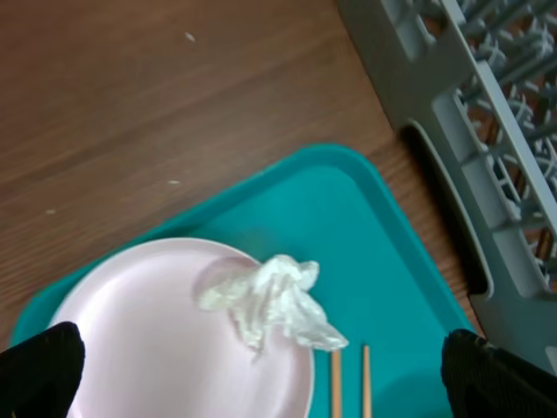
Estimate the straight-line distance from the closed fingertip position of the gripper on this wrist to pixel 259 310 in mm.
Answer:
163

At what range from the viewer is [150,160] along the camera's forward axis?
298 millimetres

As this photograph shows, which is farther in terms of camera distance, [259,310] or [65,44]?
[65,44]

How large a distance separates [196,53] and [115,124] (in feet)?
0.298

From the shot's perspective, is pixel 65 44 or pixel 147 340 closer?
pixel 147 340

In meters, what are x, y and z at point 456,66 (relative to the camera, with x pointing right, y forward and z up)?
(0.116, 0.250, 0.093)

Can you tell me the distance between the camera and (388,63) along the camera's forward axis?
30.7cm

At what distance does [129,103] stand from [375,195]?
21.4 centimetres

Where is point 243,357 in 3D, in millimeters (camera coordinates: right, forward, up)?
(-27, 280, -111)

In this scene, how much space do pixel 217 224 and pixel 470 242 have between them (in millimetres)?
206

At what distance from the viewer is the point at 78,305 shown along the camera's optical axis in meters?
0.252

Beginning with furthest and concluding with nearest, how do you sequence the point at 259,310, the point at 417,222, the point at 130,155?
the point at 417,222, the point at 130,155, the point at 259,310

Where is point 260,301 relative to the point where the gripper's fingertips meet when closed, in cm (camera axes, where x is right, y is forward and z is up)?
(-0.8, 15.9, -2.8)

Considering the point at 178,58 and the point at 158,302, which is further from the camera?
the point at 178,58

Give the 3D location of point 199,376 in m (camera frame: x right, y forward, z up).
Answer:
(-0.059, 0.273, -0.123)

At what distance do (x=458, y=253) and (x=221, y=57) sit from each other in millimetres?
262

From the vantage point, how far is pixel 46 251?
276mm

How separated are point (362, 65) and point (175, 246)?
226mm

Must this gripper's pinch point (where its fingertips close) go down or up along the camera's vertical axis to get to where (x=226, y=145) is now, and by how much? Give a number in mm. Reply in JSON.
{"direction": "up", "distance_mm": 86}

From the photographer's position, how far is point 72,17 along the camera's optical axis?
1.004 ft

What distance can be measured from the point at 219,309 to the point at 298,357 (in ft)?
0.220

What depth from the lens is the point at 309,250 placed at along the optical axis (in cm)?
30.3

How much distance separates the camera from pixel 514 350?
0.295 metres

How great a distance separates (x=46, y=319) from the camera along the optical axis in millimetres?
258

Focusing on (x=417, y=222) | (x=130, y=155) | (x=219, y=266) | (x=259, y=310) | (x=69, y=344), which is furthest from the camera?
(x=417, y=222)

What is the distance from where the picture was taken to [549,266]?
0.252 m

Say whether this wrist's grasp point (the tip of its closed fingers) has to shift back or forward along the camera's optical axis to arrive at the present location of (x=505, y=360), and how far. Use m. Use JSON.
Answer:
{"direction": "back", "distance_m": 0.019}
